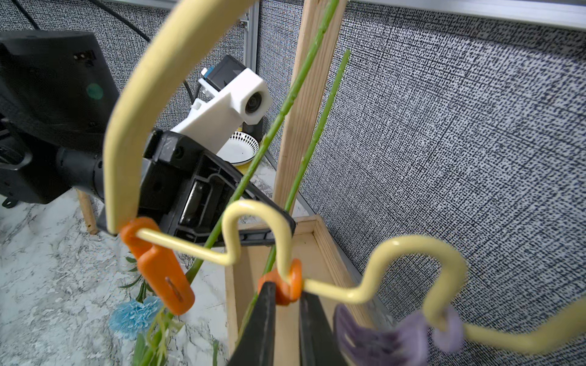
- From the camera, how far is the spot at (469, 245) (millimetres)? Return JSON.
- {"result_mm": 298}
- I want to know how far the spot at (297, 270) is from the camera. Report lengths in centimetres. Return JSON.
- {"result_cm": 8.6}
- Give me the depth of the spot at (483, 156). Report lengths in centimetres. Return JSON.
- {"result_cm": 26.7}
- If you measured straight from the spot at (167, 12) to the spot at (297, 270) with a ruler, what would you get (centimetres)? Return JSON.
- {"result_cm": 81.0}
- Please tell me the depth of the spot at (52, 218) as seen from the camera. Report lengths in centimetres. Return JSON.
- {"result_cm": 46.2}
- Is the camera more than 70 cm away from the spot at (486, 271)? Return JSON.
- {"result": false}
